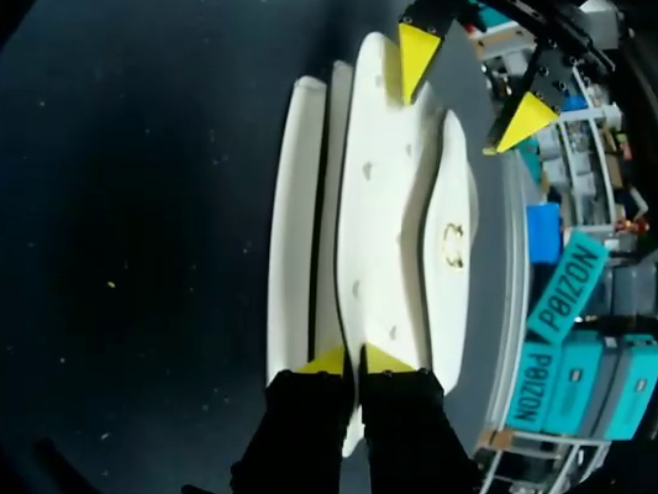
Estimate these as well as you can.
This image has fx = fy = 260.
**Question:** How much distance separates the camera from pixel column 220, row 352? Answer in a sentence.
**Answer:** I'd estimate 10.8cm.

**Question:** What's the spatial distance between pixel column 428, row 400 and pixel column 431, row 382? Tell me briefly.
**Answer:** Best guess: 0.8cm.

**Question:** What's the straight distance from pixel column 380, row 158 over to pixel column 263, row 373? Answer in a sentence.
**Answer:** I'd say 11.8cm.

**Question:** How much greater is the camera distance to pixel column 380, row 158 than to pixel column 428, row 400? Answer in a sentence.
**Answer:** My estimate is 4.3cm.

**Question:** Determine whether pixel column 236, row 94 is located at a distance greater than 20cm from the camera. Answer yes or no.
**Answer:** no

**Question:** Guess how far pixel column 431, row 382 is from the lens. Tell me briefly.
**Answer:** Roughly 7.0cm from the viewpoint.

**Question:** If I'm looking through this camera, how far away is pixel column 263, row 373? Tell me briefly.
**Answer:** Around 12.1cm.

